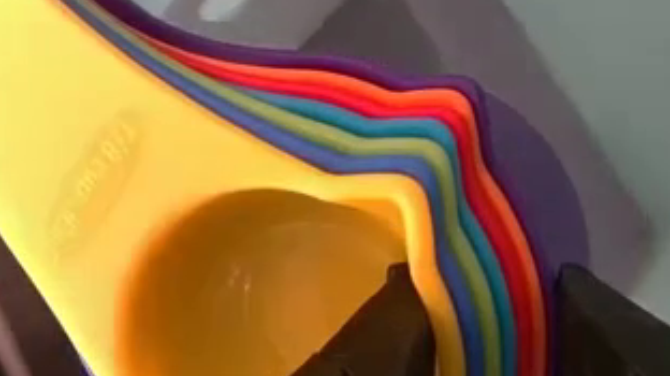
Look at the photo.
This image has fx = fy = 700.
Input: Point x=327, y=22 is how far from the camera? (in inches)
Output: 13.2 in
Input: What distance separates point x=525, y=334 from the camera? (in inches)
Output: 3.7 in
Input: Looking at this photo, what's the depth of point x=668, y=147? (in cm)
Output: 24.1 cm
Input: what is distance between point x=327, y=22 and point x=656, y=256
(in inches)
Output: 7.2 in
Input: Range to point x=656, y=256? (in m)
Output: 0.251 m
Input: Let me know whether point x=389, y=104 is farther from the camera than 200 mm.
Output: No
